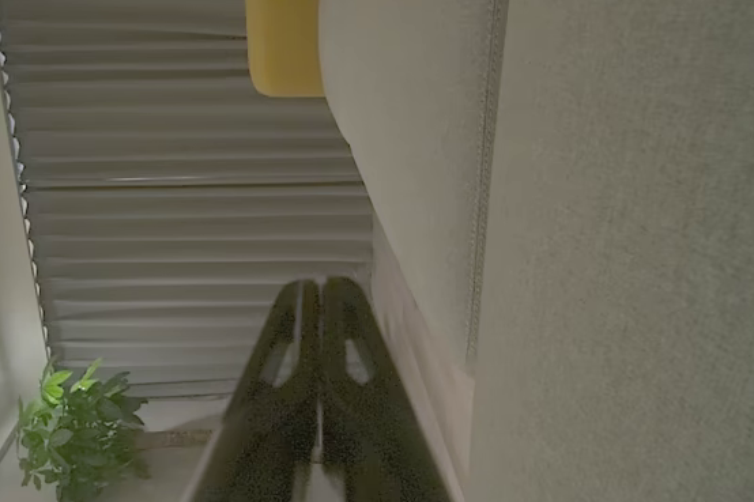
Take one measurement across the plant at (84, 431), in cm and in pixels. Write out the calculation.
Actual size ~ 66.4 cm
Edge pixels: (24, 478), (131, 396)
Size in the image = sqrt((131 - 24)**2 + (478 - 396)**2) = 135 px
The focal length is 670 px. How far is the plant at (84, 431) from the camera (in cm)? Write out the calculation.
Distance = focal length * actual size / size in the image = 670 * 66.4 / 135 = 329.5 cm
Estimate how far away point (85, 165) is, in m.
3.859
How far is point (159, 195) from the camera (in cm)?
391.9
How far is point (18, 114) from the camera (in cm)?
376.1
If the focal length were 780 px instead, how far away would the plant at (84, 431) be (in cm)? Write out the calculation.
Distance = focal length * actual size / size in the image = 780 * 66.4 / 135 = 383.6 cm
